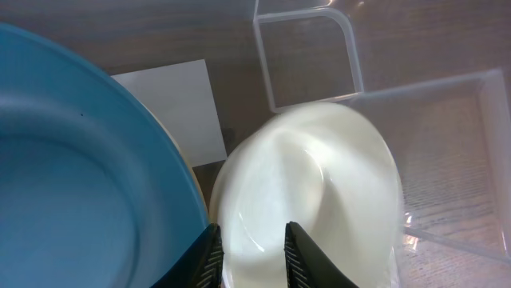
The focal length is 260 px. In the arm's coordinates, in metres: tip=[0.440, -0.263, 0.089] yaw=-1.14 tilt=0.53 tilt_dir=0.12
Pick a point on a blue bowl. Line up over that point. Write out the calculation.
Blue bowl: pixel (104, 215)
Going straight down, the gripper lands at: (231, 196)
Gap right in the picture ≈ -0.075 m
Gap up in the picture ≈ -0.005 m
Picture right, in the arm's axes = (cos(yaw), sin(yaw)) = (cos(-1.14), sin(-1.14)) = (0.418, -0.909)
Picture up, in the arm's axes = (-sin(yaw), cos(yaw)) = (0.909, 0.418)
Move = gap right × picture right + gap up × picture up = -0.075 × (0.418, -0.909) + (-0.005) × (0.909, 0.418) = (-0.036, 0.066) m
New position = tip + move = (0.440, -0.263) + (-0.036, 0.066) = (0.404, -0.197) m
Length of the move = √((-0.036)² + 0.066²) = 0.075 m
Lined up already (within 0.02 m)? 0.075 ≥ 0.02, so no
